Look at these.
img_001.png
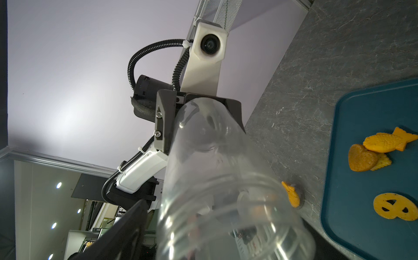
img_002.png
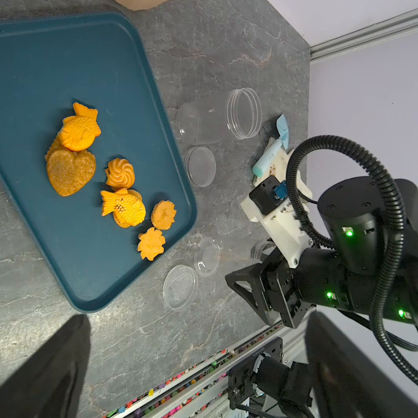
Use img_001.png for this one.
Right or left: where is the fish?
right
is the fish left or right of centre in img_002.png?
left
